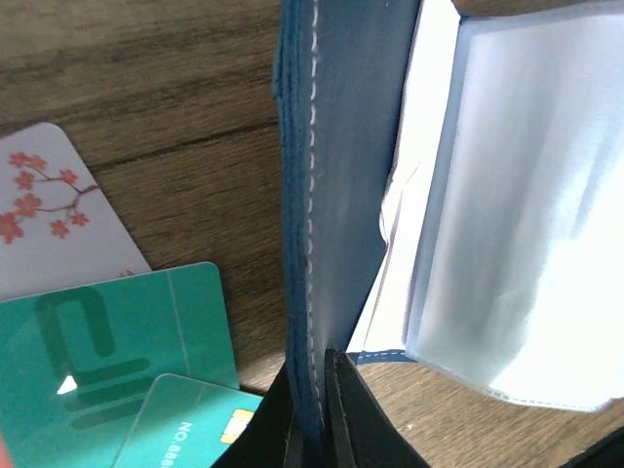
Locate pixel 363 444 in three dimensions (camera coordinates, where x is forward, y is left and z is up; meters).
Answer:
(0.055, -0.007, -0.030)

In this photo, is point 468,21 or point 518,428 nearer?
point 468,21

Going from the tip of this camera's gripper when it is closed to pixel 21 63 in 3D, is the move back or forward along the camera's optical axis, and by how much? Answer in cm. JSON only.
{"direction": "back", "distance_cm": 2.0}

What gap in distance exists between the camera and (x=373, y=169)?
3.77 inches

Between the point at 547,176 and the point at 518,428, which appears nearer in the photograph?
the point at 547,176

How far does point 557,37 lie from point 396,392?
111 millimetres

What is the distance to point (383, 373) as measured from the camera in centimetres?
12.4

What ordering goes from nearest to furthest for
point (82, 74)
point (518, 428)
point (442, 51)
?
point (82, 74), point (442, 51), point (518, 428)

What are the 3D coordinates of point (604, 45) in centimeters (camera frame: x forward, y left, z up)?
(8.4, -6.5, 4.3)

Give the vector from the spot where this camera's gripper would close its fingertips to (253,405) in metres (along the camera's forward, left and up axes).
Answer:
(0.013, 0.019, -0.013)

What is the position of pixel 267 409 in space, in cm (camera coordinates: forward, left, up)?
(6.5, 0.8, -2.9)

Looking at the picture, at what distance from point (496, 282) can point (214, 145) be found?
0.082m

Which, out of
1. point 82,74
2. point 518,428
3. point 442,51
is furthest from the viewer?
point 518,428

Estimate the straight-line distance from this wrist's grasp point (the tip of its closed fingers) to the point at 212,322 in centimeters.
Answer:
3.1

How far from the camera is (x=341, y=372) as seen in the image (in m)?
0.079

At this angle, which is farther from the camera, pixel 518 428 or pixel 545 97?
pixel 518 428

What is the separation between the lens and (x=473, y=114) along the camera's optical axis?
0.104 m

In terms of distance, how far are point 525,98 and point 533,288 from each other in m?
0.048

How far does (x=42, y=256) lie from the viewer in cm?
8.3

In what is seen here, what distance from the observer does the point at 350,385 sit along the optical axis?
73 millimetres

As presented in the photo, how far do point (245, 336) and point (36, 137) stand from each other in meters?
0.067

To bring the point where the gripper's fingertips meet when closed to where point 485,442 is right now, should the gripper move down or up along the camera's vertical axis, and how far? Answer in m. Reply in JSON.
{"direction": "down", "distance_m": 0.047}

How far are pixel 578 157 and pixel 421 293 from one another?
0.182 ft

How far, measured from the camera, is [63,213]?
0.272 ft

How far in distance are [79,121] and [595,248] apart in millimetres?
122

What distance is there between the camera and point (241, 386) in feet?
0.352

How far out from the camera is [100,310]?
8.9 cm
